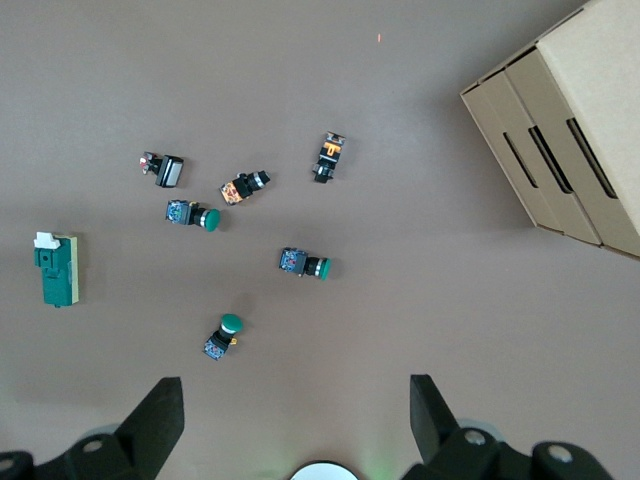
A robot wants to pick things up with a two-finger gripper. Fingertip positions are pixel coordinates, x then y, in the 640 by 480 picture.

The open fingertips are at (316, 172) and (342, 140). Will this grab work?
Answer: No

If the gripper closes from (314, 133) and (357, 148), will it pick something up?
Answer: Yes

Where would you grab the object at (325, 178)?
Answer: [[314, 154], [343, 165]]

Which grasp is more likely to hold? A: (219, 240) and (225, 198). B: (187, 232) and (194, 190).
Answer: B

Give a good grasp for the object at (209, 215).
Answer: [[193, 229], [198, 197]]

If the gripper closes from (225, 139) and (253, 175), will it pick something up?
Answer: No

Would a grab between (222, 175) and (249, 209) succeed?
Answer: Yes

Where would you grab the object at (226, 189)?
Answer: [[237, 169], [257, 199]]

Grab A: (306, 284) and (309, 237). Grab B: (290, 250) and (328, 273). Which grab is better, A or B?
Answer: A

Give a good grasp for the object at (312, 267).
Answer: [[302, 277], [310, 245]]

